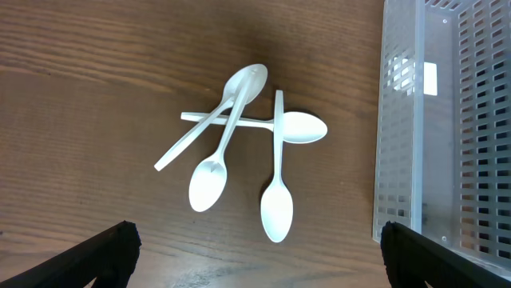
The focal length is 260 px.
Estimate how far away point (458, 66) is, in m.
0.34
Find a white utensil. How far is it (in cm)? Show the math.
Pixel: (236, 81)
Opposite edges: (160, 170), (263, 66)
Size in the image = √((263 - 160)² + (170 - 66)²) = 146 px
Real size ≈ 16.7 cm
Depth = focal length · real size / size in the image = 260 · 16.7 / 146 = 29.7 cm
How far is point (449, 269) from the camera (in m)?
0.06
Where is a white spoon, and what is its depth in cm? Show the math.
Pixel: (275, 200)
Opposite edges: (276, 91), (276, 242)
Size in the image = 242 - 91 = 151 px
Real size ≈ 16.9 cm
Depth = focal length · real size / size in the image = 260 · 16.9 / 151 = 29.1 cm
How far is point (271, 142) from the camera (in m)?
0.31
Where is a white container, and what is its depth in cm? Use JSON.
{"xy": [442, 183], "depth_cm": 31.8}
